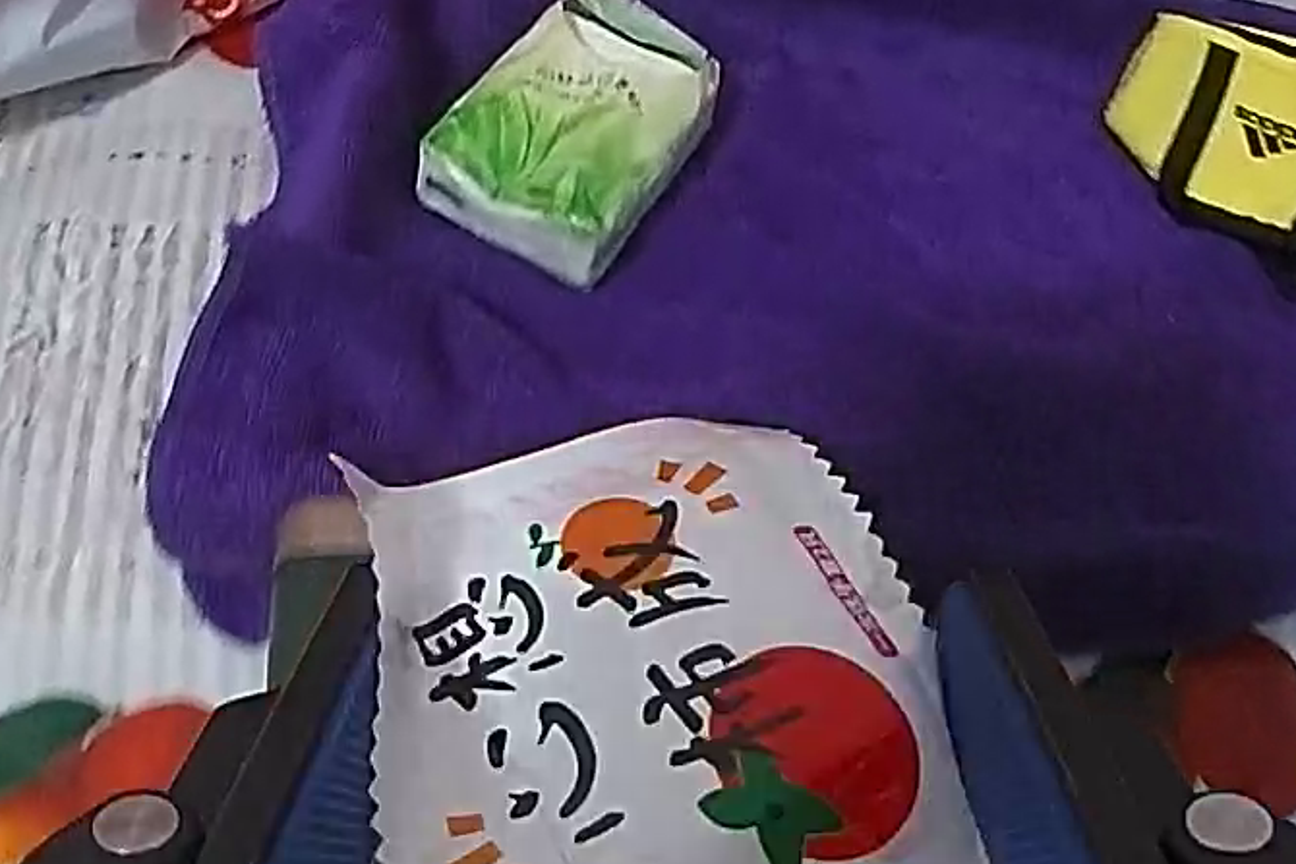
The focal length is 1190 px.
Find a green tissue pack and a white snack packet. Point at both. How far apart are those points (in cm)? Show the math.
Green tissue pack: pixel (565, 149), depth ~ 29.1 cm
White snack packet: pixel (681, 748), depth ~ 10.2 cm
Difference in the image plane ~ 8.1 cm
Depth difference = 29.1 - 10.2 = 18.9 cm
Distance = sqrt(difference in the image plane**2 + depth difference**2) = sqrt(8.1**2 + 18.9**2) = 20.6 cm
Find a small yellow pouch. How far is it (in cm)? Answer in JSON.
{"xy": [1281, 130], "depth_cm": 34.2}
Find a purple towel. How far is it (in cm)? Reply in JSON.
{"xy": [894, 285], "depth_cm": 31.5}
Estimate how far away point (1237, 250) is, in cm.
34.3
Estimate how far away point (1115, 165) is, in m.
0.355
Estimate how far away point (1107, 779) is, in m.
0.078
